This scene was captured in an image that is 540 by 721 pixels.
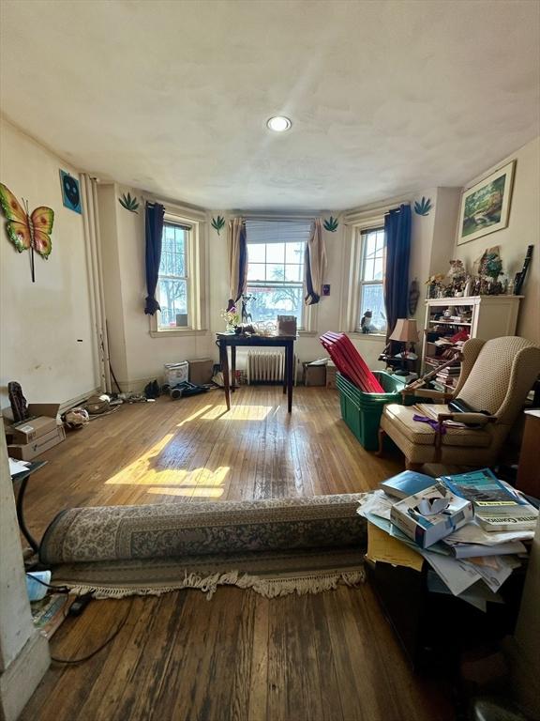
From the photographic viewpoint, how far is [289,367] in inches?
127

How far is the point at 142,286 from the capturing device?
12.8 ft

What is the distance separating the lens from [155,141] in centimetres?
252

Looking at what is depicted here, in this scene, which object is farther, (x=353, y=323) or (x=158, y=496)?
(x=353, y=323)

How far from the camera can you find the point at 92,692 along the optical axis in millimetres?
851

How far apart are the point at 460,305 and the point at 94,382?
4316 millimetres

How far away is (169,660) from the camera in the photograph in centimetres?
94

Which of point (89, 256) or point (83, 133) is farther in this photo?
point (89, 256)

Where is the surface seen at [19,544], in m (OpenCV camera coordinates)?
(-0.76, 0.56, 0.85)

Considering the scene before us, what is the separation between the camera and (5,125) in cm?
224

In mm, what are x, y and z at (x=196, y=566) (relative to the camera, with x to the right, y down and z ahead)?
(-334, 933, 1264)

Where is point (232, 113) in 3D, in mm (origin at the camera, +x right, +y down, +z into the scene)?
(-291, -1895, 2139)

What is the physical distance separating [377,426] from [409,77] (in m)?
2.44

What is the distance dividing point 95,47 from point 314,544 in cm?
297

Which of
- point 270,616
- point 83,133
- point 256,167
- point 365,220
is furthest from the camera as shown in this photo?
point 365,220

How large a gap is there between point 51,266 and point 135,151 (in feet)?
4.59

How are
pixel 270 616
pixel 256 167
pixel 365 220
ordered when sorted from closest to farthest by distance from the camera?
pixel 270 616, pixel 256 167, pixel 365 220

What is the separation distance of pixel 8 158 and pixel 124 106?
3.65 ft

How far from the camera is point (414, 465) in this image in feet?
6.02

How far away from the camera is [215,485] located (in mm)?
1869

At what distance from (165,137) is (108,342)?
8.04ft

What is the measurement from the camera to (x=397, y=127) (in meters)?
2.27
